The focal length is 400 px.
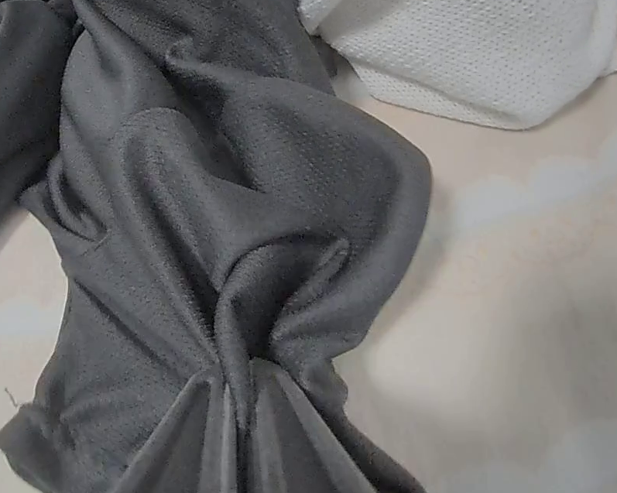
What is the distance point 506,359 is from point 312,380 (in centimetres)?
5.0

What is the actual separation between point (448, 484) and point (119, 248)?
0.106 m

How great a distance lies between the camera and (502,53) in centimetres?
11.9

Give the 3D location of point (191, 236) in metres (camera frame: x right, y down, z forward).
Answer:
(-0.029, -0.002, 0.098)

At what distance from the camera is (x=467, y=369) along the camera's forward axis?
10.2cm

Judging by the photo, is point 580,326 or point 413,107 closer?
point 580,326

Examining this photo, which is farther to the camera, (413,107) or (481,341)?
(413,107)

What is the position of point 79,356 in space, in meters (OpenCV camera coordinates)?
(-0.066, 0.036, 0.108)

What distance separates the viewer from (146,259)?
9.9cm

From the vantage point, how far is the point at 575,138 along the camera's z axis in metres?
0.129

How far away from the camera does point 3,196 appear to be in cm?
14.2

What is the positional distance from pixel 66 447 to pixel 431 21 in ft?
0.556

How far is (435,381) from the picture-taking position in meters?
0.102

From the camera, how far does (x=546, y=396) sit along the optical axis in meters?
0.093

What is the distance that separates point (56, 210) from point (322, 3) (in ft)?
0.419

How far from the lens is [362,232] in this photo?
10.8 cm

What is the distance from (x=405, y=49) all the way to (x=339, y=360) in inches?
4.13

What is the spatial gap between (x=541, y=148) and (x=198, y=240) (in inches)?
4.65

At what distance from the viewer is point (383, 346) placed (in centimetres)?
10.9

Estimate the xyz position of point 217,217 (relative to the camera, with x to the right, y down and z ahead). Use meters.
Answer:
(-0.021, -0.007, 0.094)
